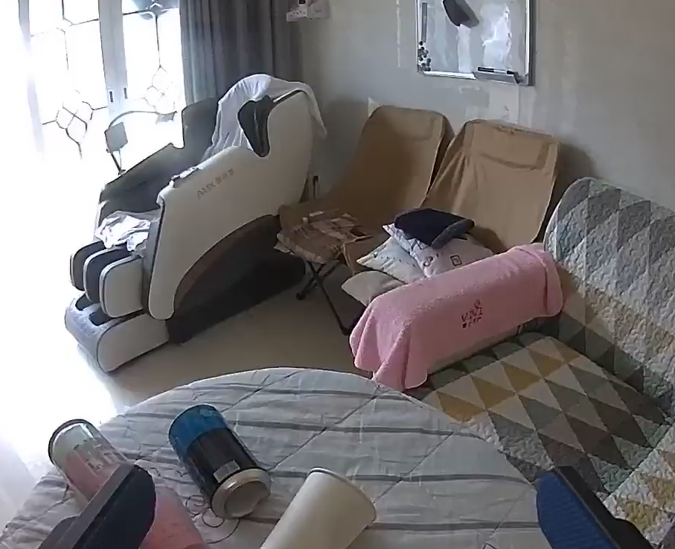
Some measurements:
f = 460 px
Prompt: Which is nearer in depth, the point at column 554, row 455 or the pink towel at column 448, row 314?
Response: point at column 554, row 455

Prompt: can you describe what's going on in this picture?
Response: it's a living room with a white and black massage chair by a bright window, some tan chairs, a sofa with a triangle-patterned cover and a pink towel over its arm, and a few cylindrical containers and a pale cup lying on a striped quilted cloth up front.

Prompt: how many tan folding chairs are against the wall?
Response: two

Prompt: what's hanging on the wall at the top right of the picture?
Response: a whiteboard

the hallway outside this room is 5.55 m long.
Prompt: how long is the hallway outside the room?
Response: the hallway is 5.55 m long.

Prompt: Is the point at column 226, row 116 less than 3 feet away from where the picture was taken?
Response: no

